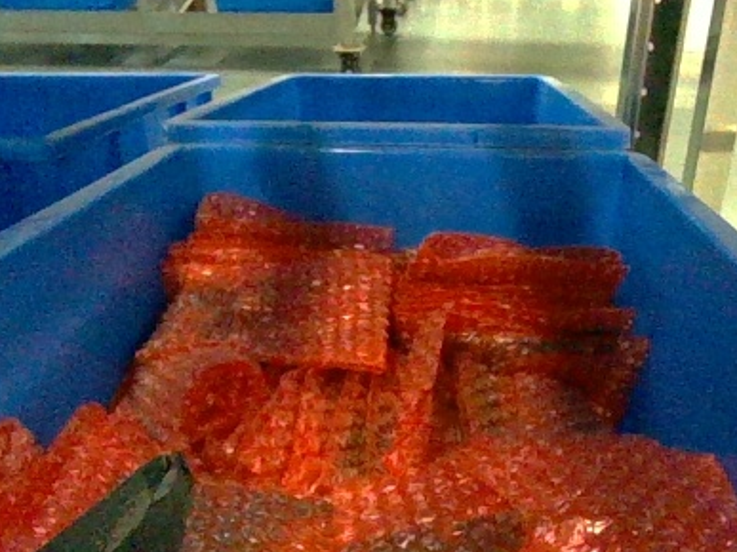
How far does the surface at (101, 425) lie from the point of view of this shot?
Looks like 30.9 cm.
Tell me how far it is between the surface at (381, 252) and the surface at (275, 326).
About 11.3 cm, straight-line.
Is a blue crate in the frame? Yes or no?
Yes.
